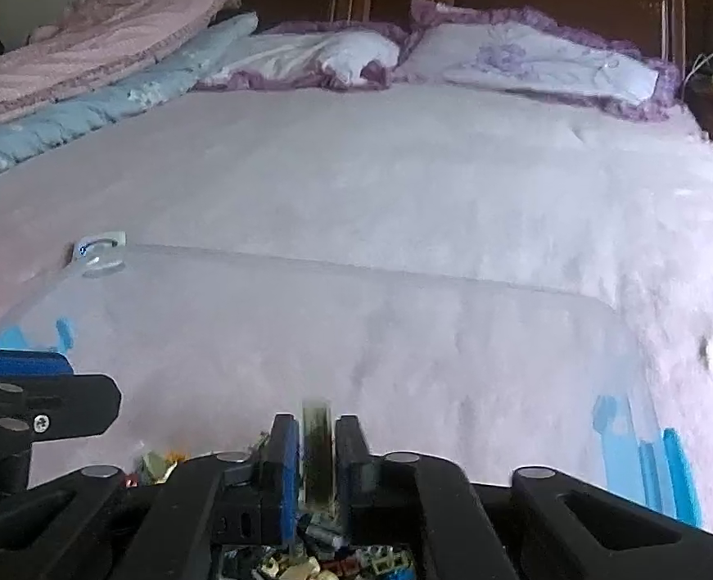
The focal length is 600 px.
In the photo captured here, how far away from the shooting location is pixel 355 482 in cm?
9.8

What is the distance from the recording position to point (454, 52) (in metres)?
1.58

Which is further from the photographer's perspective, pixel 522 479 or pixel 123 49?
pixel 123 49

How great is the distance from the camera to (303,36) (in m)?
1.70

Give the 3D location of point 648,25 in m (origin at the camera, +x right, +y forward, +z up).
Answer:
(0.877, 1.538, 0.773)

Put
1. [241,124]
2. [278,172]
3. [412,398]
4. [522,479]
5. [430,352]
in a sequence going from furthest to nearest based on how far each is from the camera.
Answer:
1. [241,124]
2. [278,172]
3. [430,352]
4. [412,398]
5. [522,479]

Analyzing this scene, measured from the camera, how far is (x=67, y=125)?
3.800 feet

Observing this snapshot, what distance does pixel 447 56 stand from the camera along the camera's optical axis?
157.5cm

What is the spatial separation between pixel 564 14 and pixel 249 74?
93.6cm

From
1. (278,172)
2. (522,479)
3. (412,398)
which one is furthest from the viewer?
(278,172)

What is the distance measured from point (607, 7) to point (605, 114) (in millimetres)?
534

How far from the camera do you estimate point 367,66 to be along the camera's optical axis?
1498 mm

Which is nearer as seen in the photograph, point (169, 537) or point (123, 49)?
point (169, 537)

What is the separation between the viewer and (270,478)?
0.325 feet

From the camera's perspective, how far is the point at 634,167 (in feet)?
3.09

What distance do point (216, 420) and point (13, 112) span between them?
97.8 cm

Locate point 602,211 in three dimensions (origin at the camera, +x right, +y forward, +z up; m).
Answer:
(0.330, 0.764, 0.103)

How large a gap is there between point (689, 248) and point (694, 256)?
2.0cm

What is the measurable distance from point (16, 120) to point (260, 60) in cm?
73.1

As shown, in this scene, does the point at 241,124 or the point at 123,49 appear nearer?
the point at 241,124

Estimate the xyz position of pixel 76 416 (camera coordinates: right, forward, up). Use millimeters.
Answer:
(-81, 161, -37)

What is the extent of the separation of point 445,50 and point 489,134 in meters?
0.64

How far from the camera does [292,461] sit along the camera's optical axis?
0.354 ft
